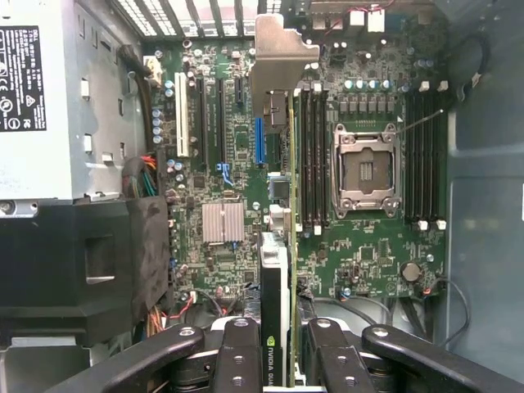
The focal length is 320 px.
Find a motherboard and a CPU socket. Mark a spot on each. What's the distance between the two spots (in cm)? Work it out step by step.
Motherboard: pixel (370, 130), depth ~ 35.0 cm
CPU socket: pixel (366, 157), depth ~ 35.1 cm
Difference in the image plane ~ 3.0 cm
Depth difference = 35.1 - 35.0 = 0.1 cm
Distance = sqrt(difference in the image plane**2 + depth difference**2) = sqrt(3.0**2 + 0.1**2) = 3.0 cm
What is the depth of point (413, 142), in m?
0.350
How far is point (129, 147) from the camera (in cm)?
30.4
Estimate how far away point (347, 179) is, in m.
0.351
